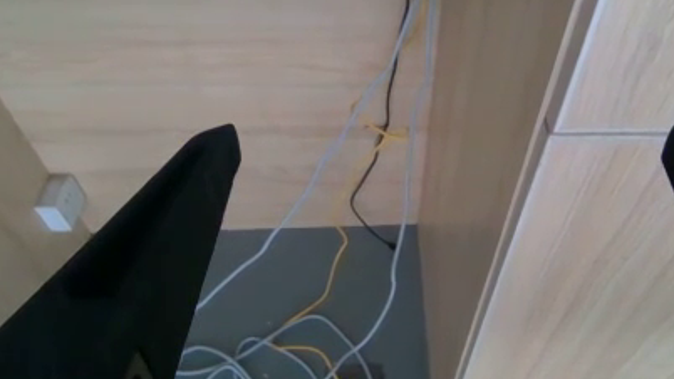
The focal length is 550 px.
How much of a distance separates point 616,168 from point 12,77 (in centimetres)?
95.9

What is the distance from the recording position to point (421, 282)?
3.697 ft

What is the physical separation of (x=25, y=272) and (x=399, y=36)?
0.789 meters

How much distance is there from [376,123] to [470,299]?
46.9cm

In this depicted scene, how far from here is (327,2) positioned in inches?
32.41

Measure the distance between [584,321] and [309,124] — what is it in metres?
0.612

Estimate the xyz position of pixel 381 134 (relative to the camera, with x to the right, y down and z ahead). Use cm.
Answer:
(8.4, -10.1, 103.0)

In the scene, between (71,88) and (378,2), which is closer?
(378,2)

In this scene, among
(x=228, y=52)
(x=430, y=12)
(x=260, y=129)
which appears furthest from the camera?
(x=260, y=129)

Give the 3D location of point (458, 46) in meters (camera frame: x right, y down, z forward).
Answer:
(0.148, -0.174, 0.651)

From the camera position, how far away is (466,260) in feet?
2.115

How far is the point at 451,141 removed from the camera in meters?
0.734

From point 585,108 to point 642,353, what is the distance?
45.4cm

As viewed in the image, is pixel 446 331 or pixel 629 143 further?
pixel 446 331

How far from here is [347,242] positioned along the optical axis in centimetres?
122.4

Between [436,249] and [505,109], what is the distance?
48.8 centimetres

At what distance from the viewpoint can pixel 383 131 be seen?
1.020m

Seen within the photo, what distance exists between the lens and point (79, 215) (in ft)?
4.028

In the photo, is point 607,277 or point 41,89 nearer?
point 607,277

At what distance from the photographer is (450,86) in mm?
731

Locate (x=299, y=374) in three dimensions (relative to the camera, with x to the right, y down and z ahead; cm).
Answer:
(-6.8, 35.5, 108.6)

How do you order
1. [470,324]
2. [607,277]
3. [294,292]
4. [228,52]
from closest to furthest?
[607,277], [470,324], [228,52], [294,292]

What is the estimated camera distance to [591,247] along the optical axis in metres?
0.475
